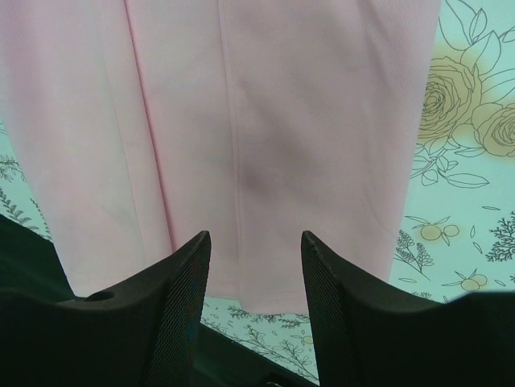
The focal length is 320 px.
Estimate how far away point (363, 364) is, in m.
0.063
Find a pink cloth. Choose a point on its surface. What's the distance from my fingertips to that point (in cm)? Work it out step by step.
Where the fingertips would meet: pixel (254, 237), depth ≈ 14.9 cm
Pink cloth: pixel (254, 122), depth ≈ 17.9 cm
Forward = object depth - fingertip depth = 17.9 - 14.9 = 3.0 cm
Right of the fingertips ≈ 0.0 cm
Down from the fingertips ≈ -6.1 cm
Straight-line distance = √(forward² + right² + down²) = √(3.0² + 0.0² + (-6.1)²) = 6.8 cm
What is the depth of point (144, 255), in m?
0.237
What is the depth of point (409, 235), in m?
0.191
